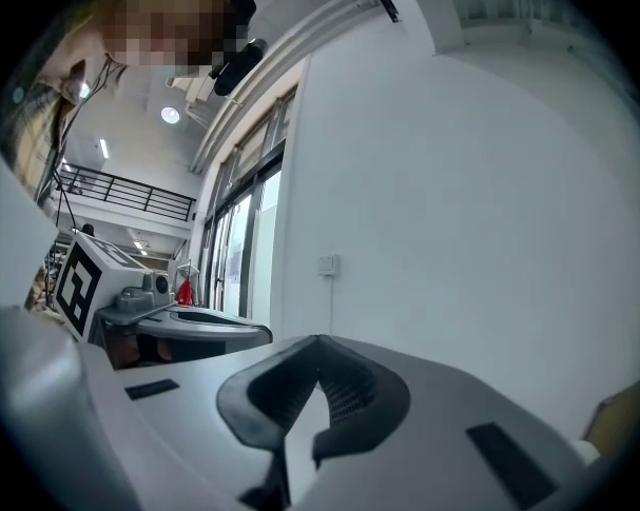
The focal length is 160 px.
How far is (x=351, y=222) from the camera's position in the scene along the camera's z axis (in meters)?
0.614

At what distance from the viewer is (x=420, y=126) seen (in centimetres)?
47.2

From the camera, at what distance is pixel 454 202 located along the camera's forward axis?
38.8 centimetres

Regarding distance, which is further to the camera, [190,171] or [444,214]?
[190,171]

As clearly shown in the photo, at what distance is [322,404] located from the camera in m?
0.425

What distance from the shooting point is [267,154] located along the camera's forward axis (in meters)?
1.759

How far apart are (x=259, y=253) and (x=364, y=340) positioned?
1443 millimetres

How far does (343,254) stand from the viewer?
0.619 m

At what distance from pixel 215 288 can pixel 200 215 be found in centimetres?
240.6

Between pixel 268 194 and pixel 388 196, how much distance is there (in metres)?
1.606

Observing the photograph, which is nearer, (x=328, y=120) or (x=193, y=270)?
(x=328, y=120)

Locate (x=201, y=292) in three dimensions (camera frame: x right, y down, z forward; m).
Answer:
(-2.330, 0.724, 2.698)

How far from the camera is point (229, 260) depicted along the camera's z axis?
6.892 ft

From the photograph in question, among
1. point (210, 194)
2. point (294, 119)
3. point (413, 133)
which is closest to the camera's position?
point (413, 133)

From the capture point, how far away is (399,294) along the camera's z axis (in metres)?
0.460

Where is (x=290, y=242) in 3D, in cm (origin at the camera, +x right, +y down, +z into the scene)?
(-15.4, -6.6, 82.4)

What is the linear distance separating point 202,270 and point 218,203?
141.2cm

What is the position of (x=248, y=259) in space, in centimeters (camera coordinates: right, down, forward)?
(-80.5, 4.7, 170.7)

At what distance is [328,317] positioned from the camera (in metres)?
0.609

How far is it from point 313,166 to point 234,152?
390.9 centimetres

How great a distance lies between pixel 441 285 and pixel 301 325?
576 millimetres

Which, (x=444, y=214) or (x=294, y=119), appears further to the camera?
(x=294, y=119)

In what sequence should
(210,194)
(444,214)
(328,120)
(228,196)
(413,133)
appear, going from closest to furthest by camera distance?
(444,214), (413,133), (328,120), (228,196), (210,194)
